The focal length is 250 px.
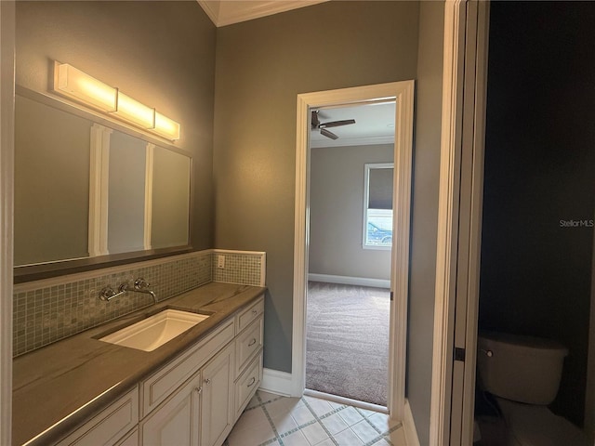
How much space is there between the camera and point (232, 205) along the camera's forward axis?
216cm

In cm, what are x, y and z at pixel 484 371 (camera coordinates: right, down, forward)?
(111, 88, 149)

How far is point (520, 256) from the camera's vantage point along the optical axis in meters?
1.50

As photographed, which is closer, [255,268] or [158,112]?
[158,112]

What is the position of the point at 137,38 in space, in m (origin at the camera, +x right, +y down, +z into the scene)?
(-0.95, -1.10, 1.49)

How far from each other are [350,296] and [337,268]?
0.94 m

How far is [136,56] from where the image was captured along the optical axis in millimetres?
1485

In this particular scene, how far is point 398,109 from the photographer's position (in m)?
1.76

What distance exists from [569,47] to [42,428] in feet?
8.92

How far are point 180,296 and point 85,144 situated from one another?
1.07 metres

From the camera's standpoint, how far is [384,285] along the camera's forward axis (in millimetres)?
5000

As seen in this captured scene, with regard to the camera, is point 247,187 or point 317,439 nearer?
point 317,439

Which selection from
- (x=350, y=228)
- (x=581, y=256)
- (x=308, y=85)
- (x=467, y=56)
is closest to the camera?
(x=467, y=56)

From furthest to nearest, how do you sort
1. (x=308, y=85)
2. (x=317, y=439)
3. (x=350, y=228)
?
(x=350, y=228) → (x=308, y=85) → (x=317, y=439)

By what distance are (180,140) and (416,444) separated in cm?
247

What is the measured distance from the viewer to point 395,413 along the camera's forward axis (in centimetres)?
179

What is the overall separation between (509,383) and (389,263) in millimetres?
3549

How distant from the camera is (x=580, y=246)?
1.34 meters

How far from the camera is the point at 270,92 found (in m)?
2.05

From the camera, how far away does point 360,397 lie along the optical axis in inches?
79.3

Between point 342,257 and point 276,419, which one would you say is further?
point 342,257

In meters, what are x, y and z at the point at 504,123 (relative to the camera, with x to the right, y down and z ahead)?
(1.24, -0.60, 1.50)

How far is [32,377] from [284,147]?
1800 mm
